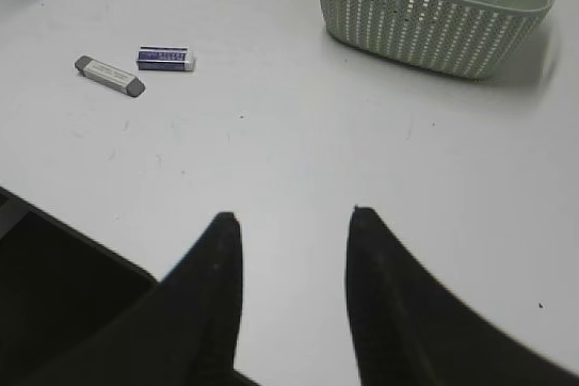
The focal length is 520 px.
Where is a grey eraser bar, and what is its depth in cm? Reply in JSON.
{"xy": [116, 79], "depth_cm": 45.4}
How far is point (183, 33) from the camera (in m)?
0.509
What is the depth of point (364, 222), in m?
0.111
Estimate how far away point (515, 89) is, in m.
0.482
